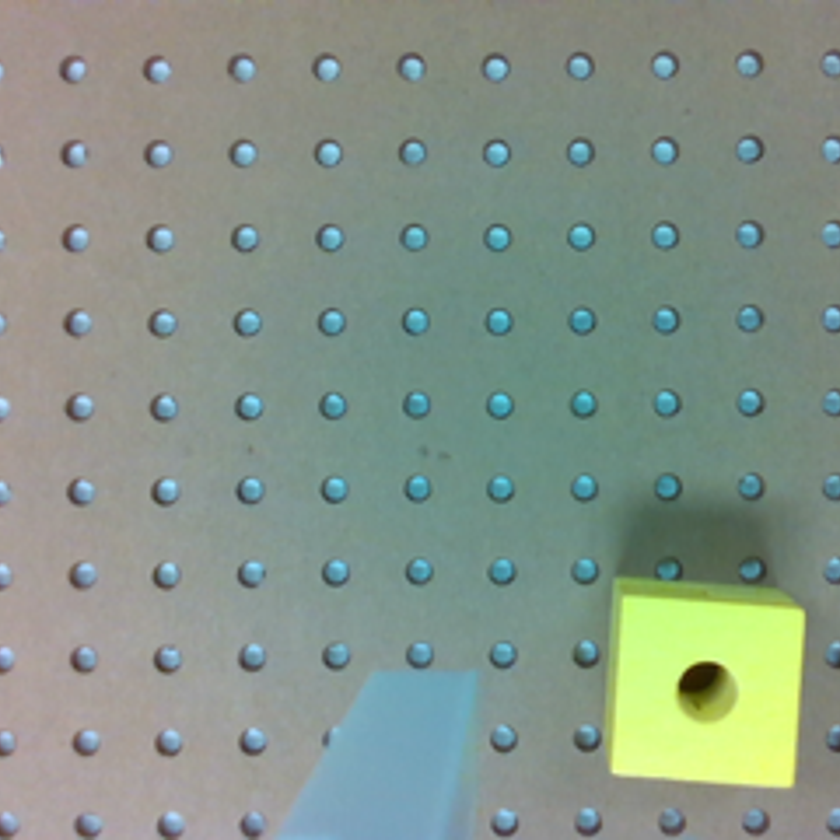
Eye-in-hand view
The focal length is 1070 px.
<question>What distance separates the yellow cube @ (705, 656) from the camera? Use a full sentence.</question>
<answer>The distance between the lens and the yellow cube @ (705, 656) is 11.6 in.</answer>
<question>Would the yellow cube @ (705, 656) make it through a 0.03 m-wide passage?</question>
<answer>nope</answer>
